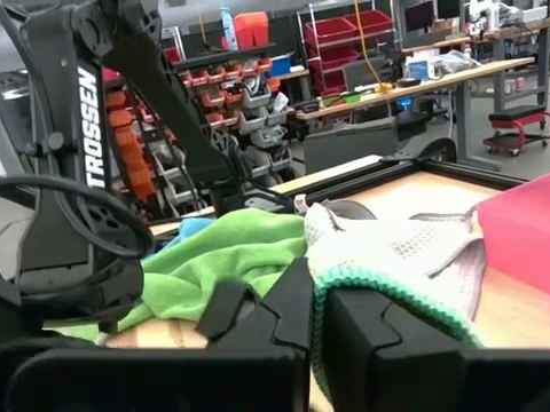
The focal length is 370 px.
If I'm looking through this camera, how far away is the spot at pixel (254, 32)? Round it.
Answer:
Approx. 2.2 meters
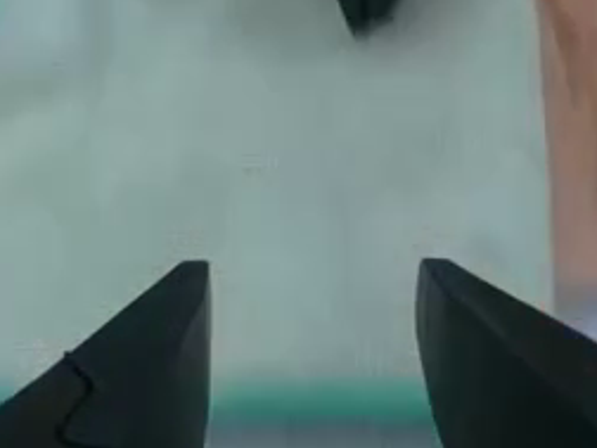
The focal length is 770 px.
If I'm looking through this camera, how far away is the spot at pixel (565, 155)? Round it.
Answer:
Approx. 0.2 meters
